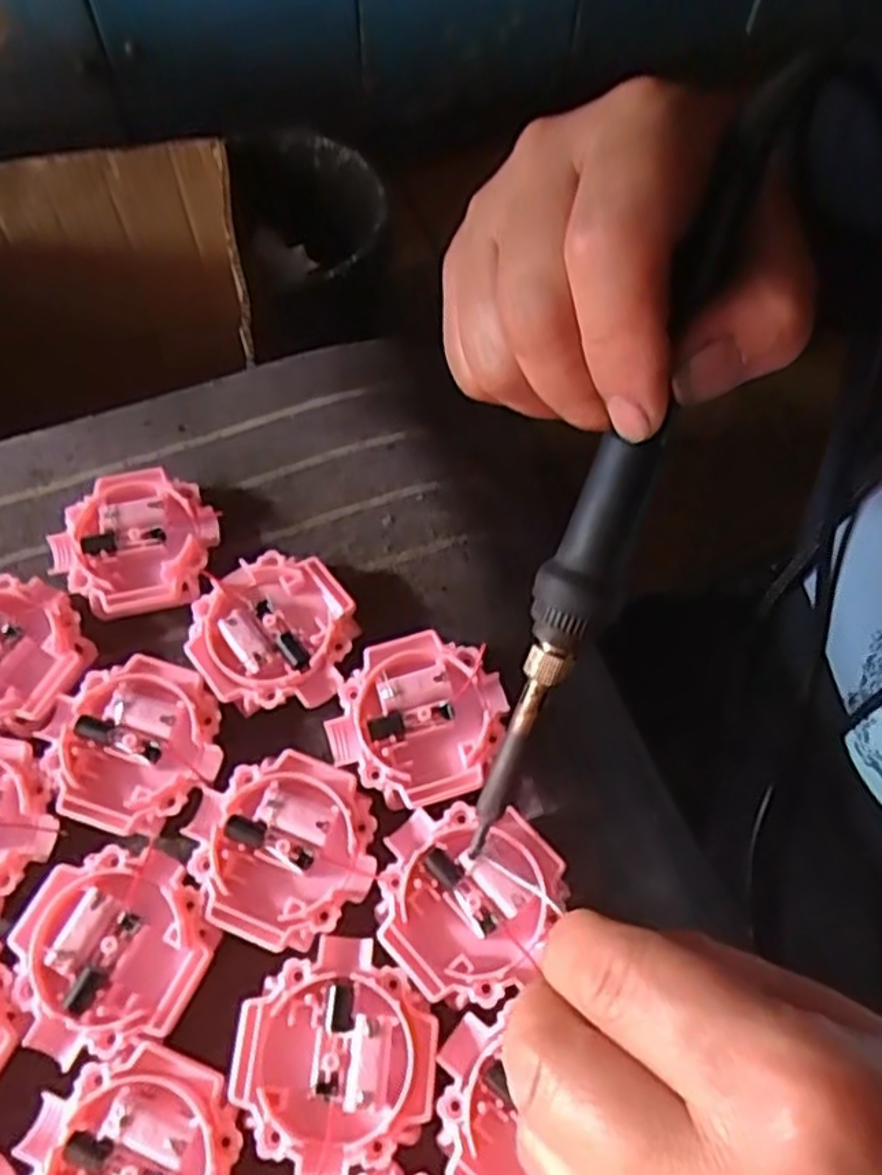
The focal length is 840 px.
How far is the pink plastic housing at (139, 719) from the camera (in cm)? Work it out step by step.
Edges: (133, 656), (132, 834)
True size parallel to the image plane ~ 5.5 cm
Apparent size = sqrt((133 - 132)**2 + (834 - 656)**2) = 178 px
Depth = focal length * true size / apparent size = 840 * 5.5 / 178 = 26.0 cm
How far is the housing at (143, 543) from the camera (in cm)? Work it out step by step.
Edges: (47, 541), (219, 541)
True size parallel to the image plane ~ 6.0 cm
Apparent size = 219 - 47 = 172 px
Depth = focal length * true size / apparent size = 840 * 6.0 / 172 = 29.3 cm
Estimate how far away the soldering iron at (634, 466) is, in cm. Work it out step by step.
Edges: (812, 50), (467, 856)
True size parallel to the image plane ~ 21.8 cm
Apparent size = sqrt((812 - 467)**2 + (856 - 50)**2) = 877 px
Depth = focal length * true size / apparent size = 840 * 21.8 / 877 = 20.9 cm
